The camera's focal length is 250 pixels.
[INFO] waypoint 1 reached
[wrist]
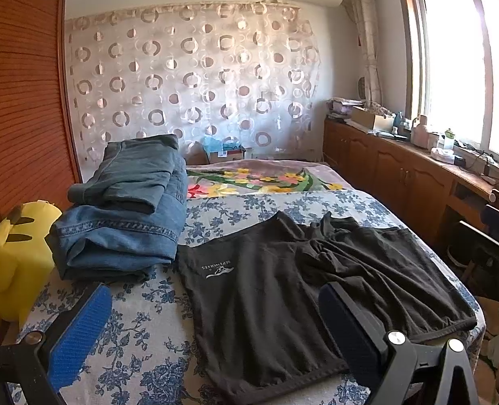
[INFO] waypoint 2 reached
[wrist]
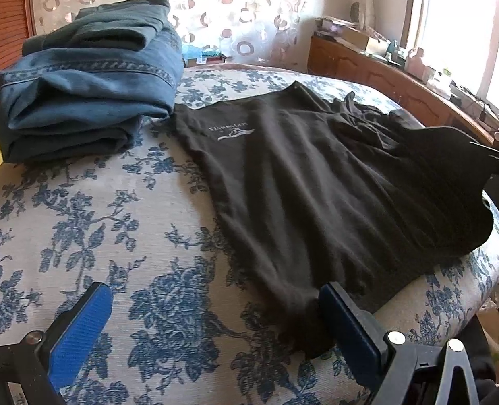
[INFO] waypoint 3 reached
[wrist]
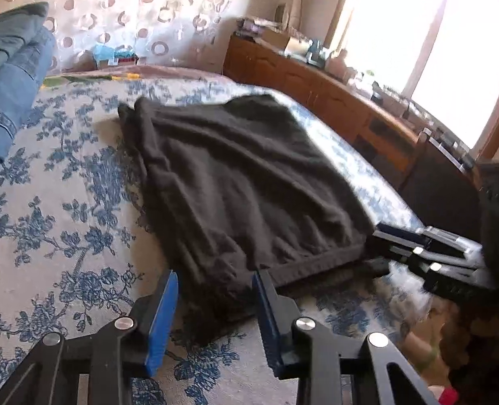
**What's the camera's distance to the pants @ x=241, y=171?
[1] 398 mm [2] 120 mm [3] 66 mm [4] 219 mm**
4

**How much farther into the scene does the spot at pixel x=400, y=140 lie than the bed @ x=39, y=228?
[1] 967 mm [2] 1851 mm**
1

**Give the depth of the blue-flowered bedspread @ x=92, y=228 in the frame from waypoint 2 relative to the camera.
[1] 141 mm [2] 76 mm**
1

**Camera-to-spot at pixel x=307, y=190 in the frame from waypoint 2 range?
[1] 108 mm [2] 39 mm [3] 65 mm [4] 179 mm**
4

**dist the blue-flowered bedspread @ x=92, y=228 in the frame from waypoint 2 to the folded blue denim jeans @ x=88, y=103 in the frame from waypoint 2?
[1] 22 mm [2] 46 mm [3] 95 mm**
3

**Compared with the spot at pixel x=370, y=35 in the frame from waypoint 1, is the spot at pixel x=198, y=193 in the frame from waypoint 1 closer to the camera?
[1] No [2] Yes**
2

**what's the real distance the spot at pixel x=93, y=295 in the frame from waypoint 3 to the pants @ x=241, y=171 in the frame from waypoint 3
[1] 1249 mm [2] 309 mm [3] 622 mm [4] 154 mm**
4

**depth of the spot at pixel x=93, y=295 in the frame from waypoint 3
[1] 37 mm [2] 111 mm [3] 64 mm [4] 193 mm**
2

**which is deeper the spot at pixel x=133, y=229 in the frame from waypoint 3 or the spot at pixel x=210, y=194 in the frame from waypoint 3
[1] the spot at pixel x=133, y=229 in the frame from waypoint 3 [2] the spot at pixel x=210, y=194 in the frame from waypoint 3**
2

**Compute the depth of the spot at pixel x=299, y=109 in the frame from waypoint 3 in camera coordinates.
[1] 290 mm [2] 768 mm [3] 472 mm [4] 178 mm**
3

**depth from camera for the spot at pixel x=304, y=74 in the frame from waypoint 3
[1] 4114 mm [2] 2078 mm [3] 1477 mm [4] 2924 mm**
3

